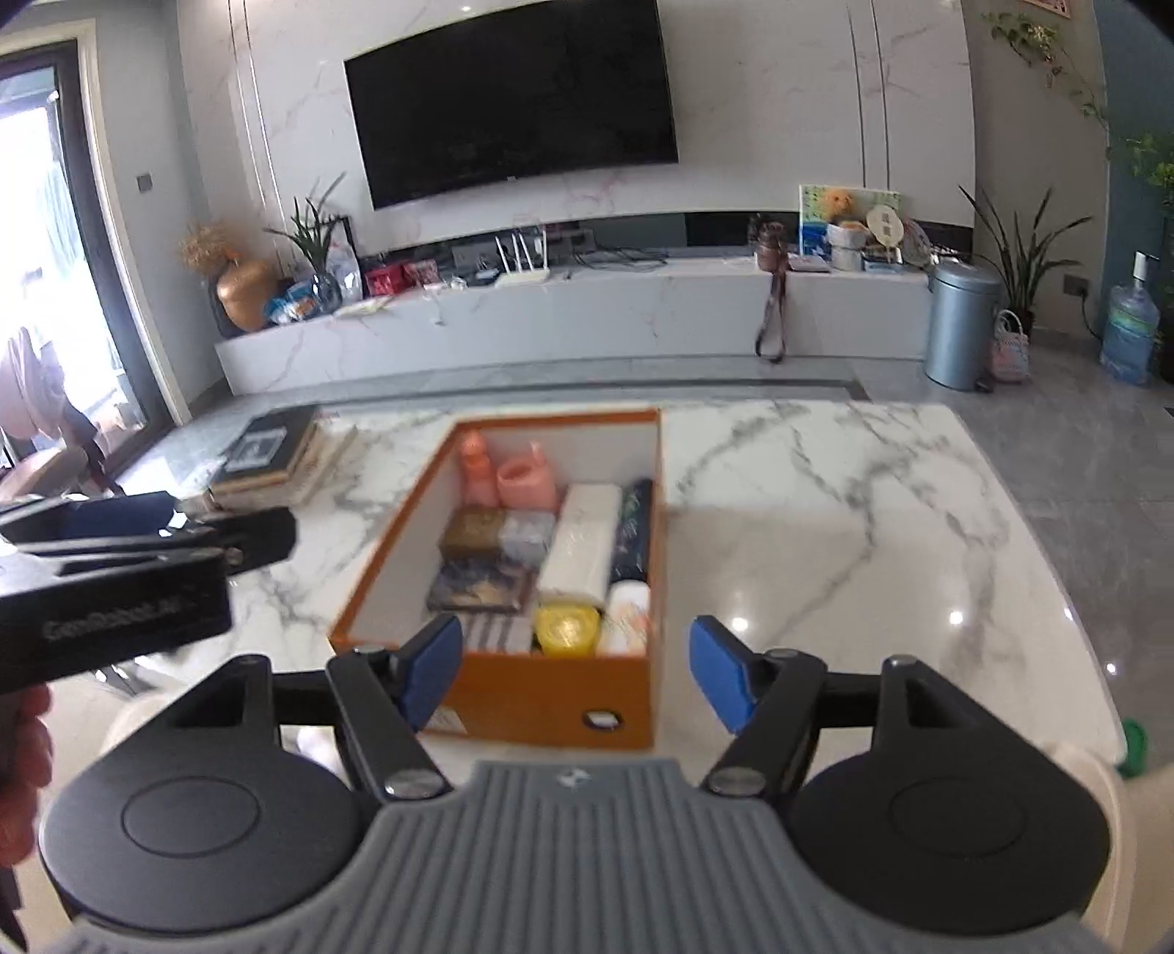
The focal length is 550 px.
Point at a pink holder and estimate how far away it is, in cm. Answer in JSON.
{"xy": [523, 478], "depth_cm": 54.1}
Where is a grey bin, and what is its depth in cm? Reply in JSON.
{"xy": [963, 289], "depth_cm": 128.5}
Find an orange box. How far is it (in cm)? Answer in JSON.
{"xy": [536, 700], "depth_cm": 31.7}
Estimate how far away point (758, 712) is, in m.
0.073
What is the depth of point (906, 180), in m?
1.477
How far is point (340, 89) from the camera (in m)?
1.606
